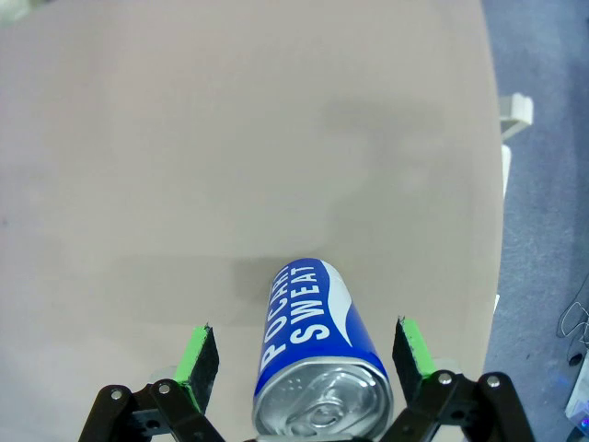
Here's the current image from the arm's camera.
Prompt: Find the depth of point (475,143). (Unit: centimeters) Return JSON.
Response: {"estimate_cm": 20.8}

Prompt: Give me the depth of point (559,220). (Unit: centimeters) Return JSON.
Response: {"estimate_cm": 110.4}

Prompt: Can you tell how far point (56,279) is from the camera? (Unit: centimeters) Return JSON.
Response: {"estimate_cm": 22.2}

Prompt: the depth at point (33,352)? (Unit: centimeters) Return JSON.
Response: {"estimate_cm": 23.5}

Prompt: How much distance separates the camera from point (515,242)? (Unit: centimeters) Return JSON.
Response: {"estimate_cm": 111.9}

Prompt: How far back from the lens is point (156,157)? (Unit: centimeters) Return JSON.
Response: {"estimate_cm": 20.7}

